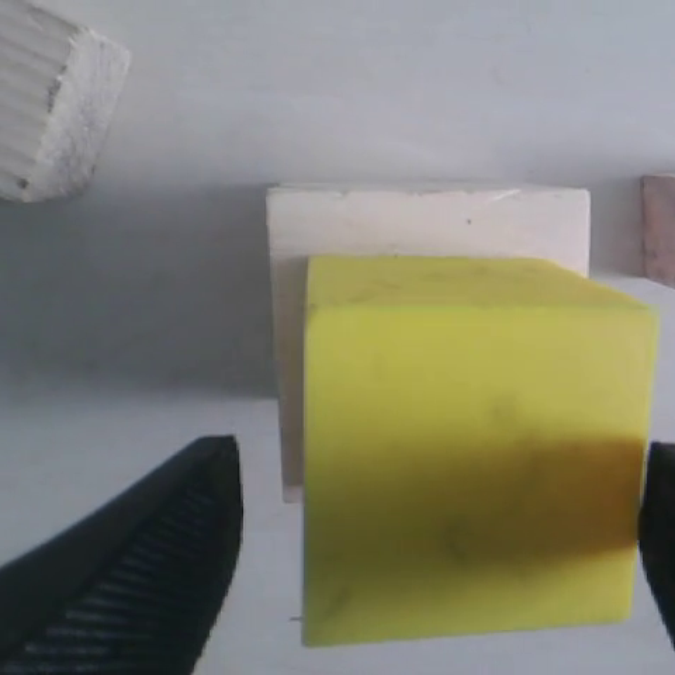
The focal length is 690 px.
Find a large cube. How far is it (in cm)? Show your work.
Position in the image: (478, 390)
Edge pixels: (305, 451), (642, 452)
Size in the image = sqrt((642 - 305)^2 + (452 - 451)^2) = 337 px
Actual size ≈ 5.6 cm
Distance = focal length * actual size / size in the image = 690 * 5.6 / 337 = 11.5 cm
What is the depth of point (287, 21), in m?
0.227
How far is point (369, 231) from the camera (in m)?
0.164
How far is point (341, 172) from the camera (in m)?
0.239
